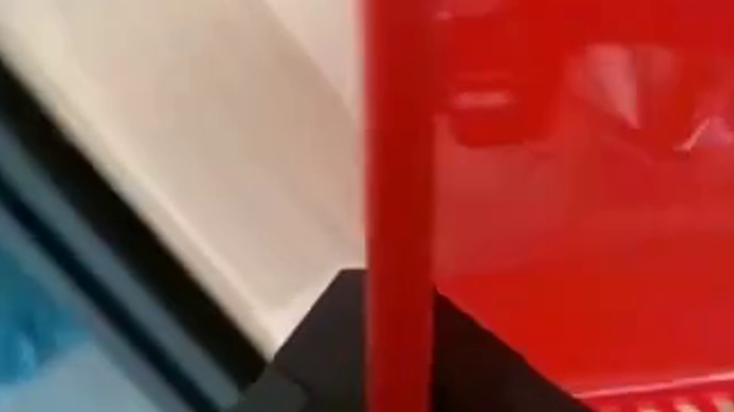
<question>How far into the scene is the spot at (615, 320), counting from the camera in cm?</question>
<answer>14.4</answer>
<question>The spot at (454, 75): more than 8.1 cm from the lens or not? Write 1 for yes and 0 for no.</question>
<answer>1</answer>
<question>In this picture, how far from the camera is the spot at (479, 198) in cm?</question>
<answer>13.2</answer>
<question>how far is the spot at (454, 75) from the spot at (123, 157) in real life
In cm, please.</question>
<answer>6.4</answer>
<question>Estimate the camera's range to the spot at (123, 157). In cm, please.</question>
<answer>13.7</answer>
<question>Depth estimate for the spot at (125, 263), please. In cm, please.</question>
<answer>14.2</answer>
<question>Between the spot at (479, 198) and the spot at (125, 263), what's the distance in cm?</question>
<answer>6.9</answer>
<question>How far away does the spot at (48, 148) sit from the point where this was shot in cm?</question>
<answer>13.6</answer>
